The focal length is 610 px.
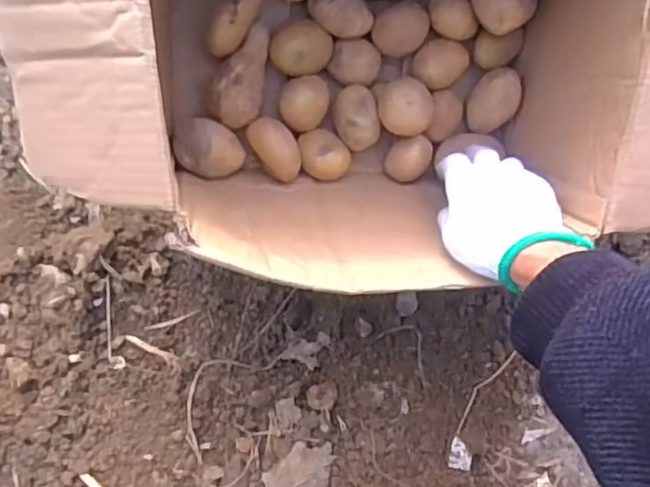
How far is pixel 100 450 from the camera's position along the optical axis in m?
0.576

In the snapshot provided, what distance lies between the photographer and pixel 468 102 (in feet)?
2.068

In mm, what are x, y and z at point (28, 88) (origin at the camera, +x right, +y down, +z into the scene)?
(-190, -99, 415)

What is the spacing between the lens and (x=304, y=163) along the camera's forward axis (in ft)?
2.001

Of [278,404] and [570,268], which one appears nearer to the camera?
[570,268]

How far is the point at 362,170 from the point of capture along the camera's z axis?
644 millimetres

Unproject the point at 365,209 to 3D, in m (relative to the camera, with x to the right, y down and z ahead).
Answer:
(0.040, -0.032, 0.598)

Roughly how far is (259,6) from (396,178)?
205mm

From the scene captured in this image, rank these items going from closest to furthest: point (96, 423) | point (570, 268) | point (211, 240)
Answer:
1. point (570, 268)
2. point (211, 240)
3. point (96, 423)

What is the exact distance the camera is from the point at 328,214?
1.910 ft

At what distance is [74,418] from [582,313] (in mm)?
468

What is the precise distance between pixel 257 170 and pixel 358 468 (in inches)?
12.32

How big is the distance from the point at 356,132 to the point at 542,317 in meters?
0.296

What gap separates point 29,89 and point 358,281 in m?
0.252

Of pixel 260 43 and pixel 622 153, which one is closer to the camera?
pixel 622 153

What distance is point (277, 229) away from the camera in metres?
0.530

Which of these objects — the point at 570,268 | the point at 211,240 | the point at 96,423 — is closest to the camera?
the point at 570,268

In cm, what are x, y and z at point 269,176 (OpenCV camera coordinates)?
(-5.3, -6.5, 61.2)

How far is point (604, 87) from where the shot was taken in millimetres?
485

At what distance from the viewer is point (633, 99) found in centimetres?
43.9

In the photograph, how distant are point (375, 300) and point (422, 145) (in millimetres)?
165

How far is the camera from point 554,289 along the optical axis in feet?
1.207

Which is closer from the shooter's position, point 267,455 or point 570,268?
point 570,268
